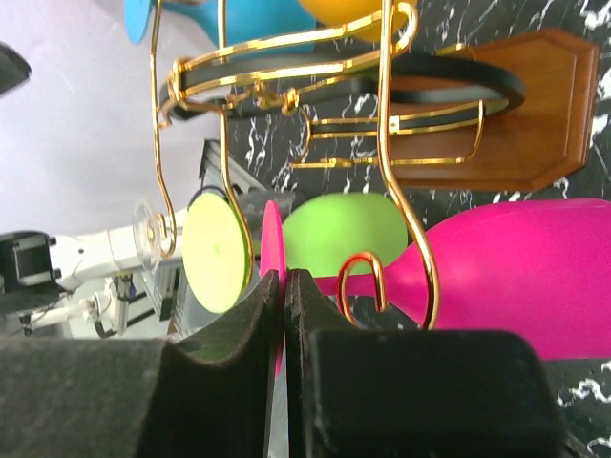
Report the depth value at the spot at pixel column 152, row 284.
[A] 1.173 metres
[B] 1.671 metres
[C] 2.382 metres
[A]
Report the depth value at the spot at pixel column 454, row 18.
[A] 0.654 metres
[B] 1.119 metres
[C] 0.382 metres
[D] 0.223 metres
[C]
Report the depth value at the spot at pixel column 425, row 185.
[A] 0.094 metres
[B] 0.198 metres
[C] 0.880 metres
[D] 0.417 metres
[D]
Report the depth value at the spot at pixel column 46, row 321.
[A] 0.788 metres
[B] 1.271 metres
[B]
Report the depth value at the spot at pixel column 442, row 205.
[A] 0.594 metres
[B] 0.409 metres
[B]
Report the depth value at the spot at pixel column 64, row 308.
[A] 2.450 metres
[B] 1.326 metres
[B]
